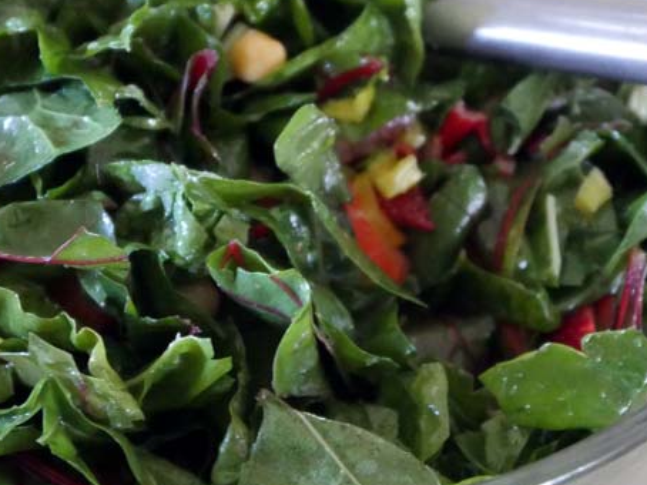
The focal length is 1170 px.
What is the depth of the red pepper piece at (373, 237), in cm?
22.7
